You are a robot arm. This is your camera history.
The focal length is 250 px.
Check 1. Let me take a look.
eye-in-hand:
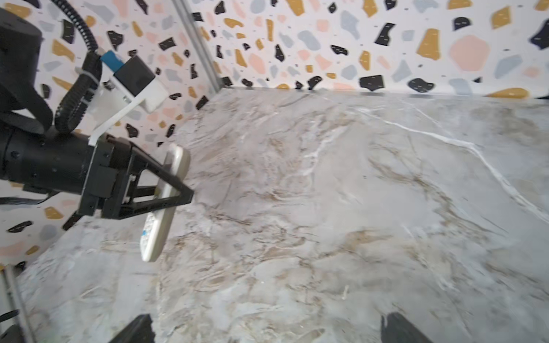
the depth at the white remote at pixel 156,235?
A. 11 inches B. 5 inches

A

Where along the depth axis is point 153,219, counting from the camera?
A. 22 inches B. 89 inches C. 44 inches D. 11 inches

D

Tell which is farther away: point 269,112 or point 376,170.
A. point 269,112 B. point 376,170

A

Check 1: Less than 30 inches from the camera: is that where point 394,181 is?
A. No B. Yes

B

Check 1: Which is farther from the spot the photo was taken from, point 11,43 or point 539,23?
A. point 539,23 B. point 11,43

A

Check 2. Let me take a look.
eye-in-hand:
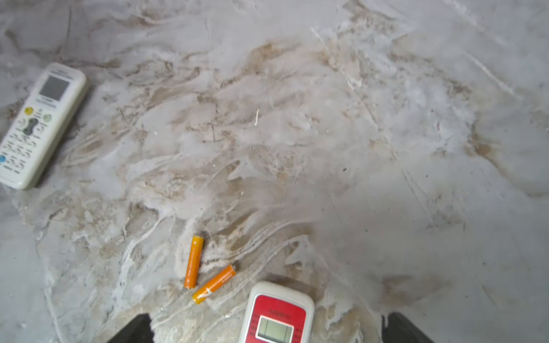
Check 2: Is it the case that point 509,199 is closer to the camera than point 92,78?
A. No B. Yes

B

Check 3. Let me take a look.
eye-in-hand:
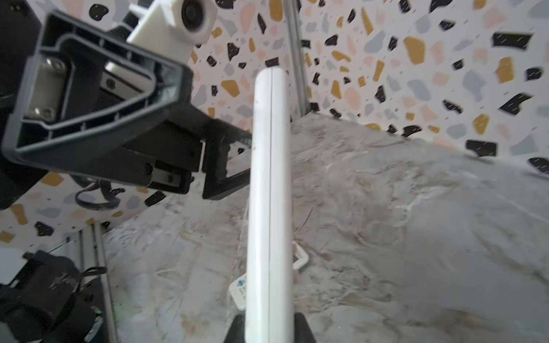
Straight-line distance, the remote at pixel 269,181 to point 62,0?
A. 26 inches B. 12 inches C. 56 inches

A

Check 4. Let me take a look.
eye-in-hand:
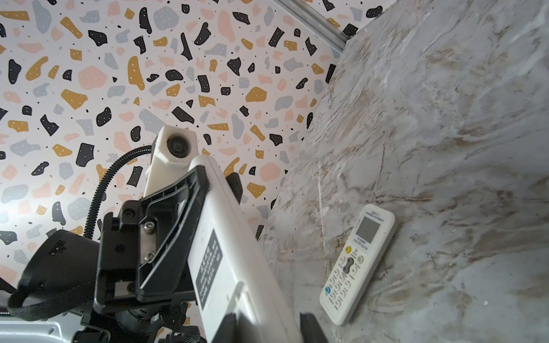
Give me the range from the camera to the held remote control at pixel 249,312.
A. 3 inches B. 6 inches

A

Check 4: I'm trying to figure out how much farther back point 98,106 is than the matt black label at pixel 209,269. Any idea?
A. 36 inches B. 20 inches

B

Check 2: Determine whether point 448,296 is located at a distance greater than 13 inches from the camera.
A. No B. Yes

A

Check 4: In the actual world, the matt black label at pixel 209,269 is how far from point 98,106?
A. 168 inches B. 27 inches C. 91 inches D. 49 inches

B

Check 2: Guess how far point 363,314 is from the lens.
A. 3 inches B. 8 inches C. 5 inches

B

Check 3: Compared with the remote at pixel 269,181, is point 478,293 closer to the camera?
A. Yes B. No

B

